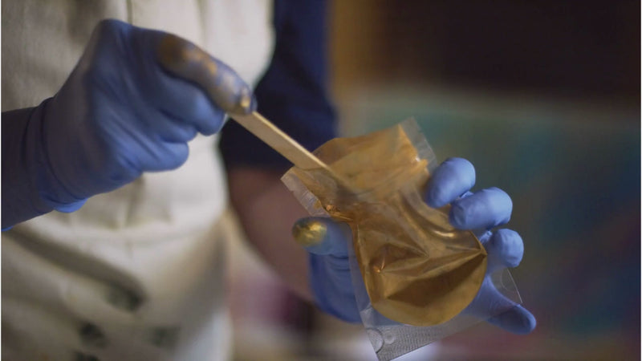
Give me the range from the camera to the spot at 192,251. In centimeters, please. -> 50.9 centimetres.
How far off is the gold resin in bag from whoever took this picture? In centimeters, please. -> 38.1 centimetres.
what depth is the spot at 58,65 at
In centimeters, please. -> 42.4 centimetres.
The spot at 196,151 is how far from the camera? In centimeters, please. -> 49.6 centimetres.
I'm wondering how far the gold resin in bag at 394,225 is from the spot at 192,251. In centimeters, please. -> 17.7 centimetres.
Report the depth value at the spot at 160,110. In centimeters, please. -> 35.7 centimetres.
